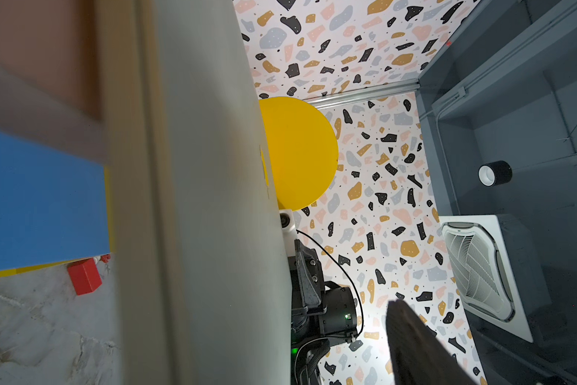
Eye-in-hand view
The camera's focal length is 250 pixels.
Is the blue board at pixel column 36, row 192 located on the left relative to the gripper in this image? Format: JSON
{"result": true}
